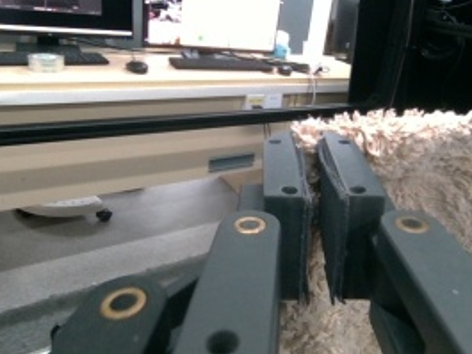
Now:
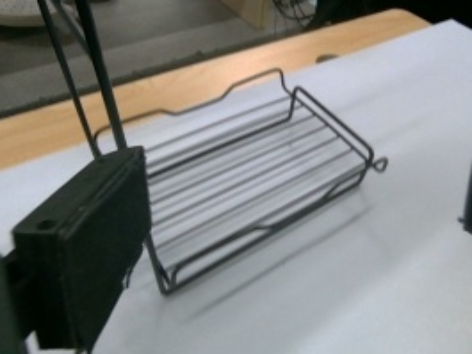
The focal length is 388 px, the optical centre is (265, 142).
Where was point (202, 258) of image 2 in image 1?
out of view
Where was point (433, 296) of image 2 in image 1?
out of view
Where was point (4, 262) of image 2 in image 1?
on the gripper
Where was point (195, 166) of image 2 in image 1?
out of view
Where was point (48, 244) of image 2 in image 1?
on the gripper
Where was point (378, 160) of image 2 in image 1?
out of view
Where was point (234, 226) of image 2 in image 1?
out of view
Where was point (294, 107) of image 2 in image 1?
out of view
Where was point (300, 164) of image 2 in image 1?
out of view
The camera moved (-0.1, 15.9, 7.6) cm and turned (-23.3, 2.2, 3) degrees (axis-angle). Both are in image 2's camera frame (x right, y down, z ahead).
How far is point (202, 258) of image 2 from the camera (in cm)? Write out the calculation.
Same point in image 1: out of view, so can't triangulate
Estimated depth ~ 29.5 cm
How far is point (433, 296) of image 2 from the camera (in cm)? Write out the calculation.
Same point in image 1: out of view, so can't triangulate
Estimated depth ~ 28.9 cm
